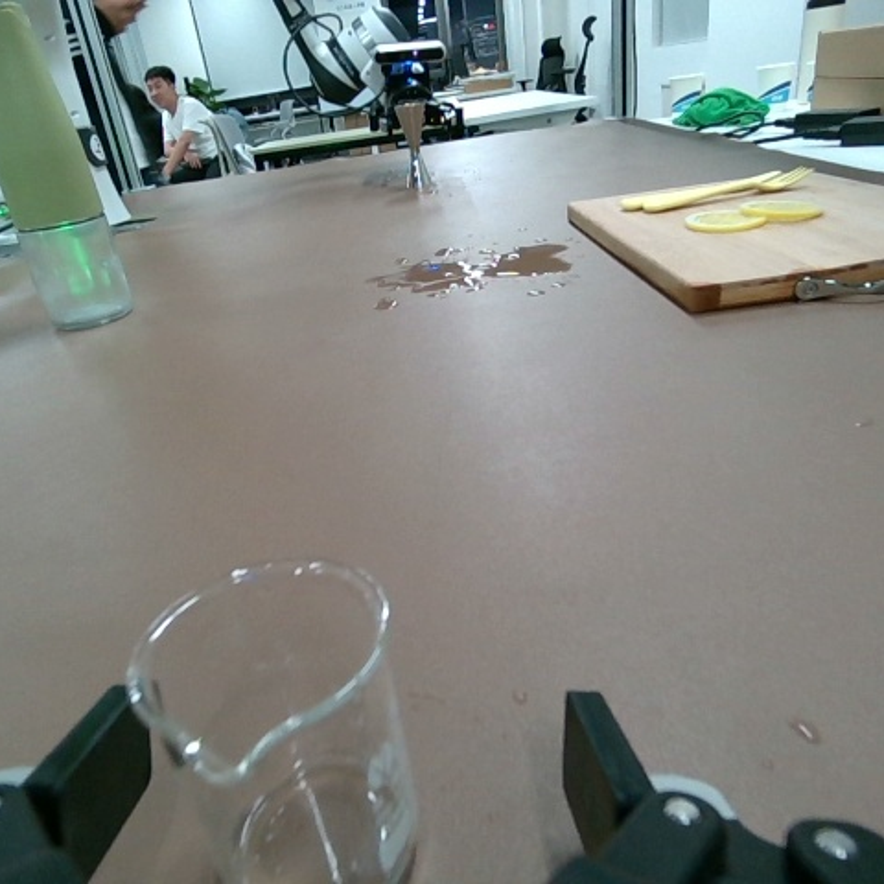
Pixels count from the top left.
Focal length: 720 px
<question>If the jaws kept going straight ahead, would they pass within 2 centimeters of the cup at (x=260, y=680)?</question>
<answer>No.</answer>
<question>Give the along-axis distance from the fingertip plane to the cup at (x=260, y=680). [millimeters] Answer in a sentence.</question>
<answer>The approach depth from the fingertips to the cup at (x=260, y=680) is about 33 millimeters.</answer>
